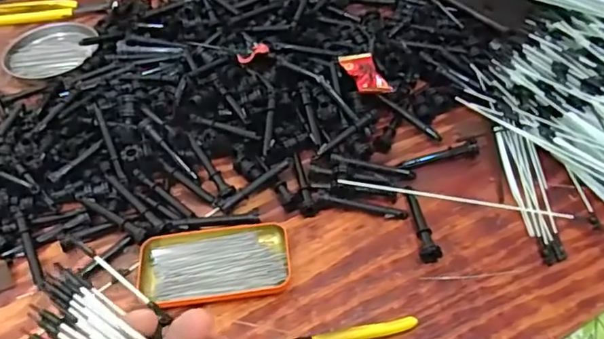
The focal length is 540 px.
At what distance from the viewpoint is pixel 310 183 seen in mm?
611

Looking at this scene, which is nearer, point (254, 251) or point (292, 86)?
point (254, 251)

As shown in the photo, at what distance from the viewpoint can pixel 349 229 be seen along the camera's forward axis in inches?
22.46

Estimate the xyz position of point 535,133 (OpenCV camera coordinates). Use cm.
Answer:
(26.6, -4.1, 62.2)

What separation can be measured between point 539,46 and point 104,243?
0.553 m

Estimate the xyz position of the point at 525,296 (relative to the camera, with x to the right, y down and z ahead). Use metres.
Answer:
(0.209, 0.119, 0.509)

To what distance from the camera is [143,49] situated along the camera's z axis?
0.815m

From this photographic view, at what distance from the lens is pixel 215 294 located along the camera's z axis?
0.514 meters

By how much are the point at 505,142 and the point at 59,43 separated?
66.0cm

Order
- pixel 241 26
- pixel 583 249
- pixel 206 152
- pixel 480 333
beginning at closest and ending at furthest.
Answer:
pixel 480 333, pixel 583 249, pixel 206 152, pixel 241 26

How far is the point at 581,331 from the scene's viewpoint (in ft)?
1.640

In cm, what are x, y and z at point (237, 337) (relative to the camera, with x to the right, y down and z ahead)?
(-5.8, 15.2, 49.0)

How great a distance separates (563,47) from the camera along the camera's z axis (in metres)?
0.644

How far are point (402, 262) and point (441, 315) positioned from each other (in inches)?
2.57

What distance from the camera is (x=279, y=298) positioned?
0.518 m

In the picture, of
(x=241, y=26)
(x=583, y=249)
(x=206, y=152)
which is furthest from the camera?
(x=241, y=26)

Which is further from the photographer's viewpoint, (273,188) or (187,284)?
(273,188)

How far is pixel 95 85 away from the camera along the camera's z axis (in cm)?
74.5

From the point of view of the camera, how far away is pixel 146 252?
0.545 metres

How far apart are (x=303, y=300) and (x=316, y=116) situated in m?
0.239

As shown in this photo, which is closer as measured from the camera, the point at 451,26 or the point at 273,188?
the point at 273,188

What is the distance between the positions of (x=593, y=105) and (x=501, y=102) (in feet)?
0.325

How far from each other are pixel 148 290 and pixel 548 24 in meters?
0.574
